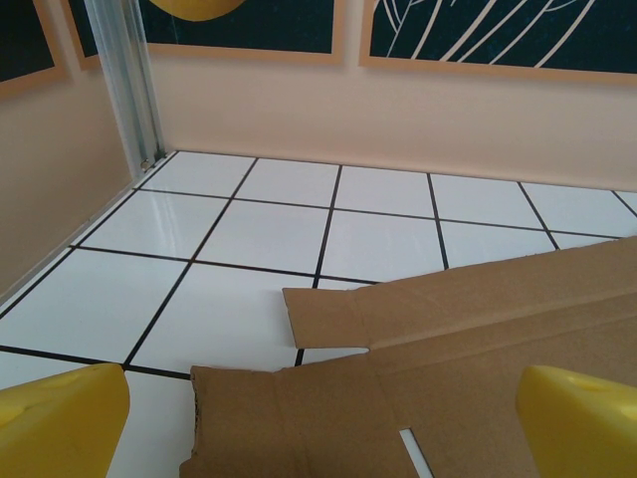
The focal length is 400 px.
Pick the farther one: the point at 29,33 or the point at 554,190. point at 554,190
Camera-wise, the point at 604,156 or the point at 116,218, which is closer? point at 116,218
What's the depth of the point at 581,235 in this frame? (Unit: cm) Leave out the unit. 35.6
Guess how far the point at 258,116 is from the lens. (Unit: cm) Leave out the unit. 47.9
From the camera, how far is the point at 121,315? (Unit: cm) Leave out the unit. 26.1
